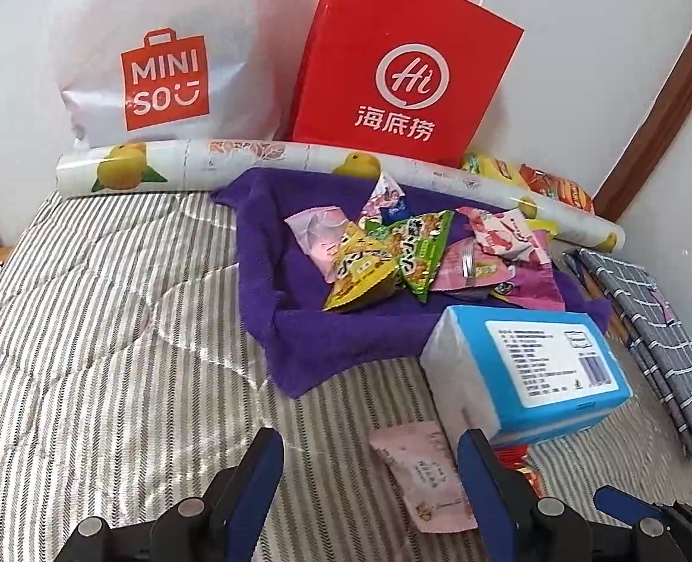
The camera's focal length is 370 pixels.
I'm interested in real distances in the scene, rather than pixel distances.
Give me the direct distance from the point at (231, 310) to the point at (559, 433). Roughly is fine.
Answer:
26 centimetres.
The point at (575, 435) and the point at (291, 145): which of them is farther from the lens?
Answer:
The point at (291, 145).
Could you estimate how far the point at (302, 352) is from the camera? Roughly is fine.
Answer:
22 centimetres.
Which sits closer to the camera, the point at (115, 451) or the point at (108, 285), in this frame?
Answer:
The point at (115, 451).
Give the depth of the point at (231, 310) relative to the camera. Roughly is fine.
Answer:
26 centimetres.
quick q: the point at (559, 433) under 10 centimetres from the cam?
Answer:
No.
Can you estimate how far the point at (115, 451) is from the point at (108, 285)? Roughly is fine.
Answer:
14 centimetres.
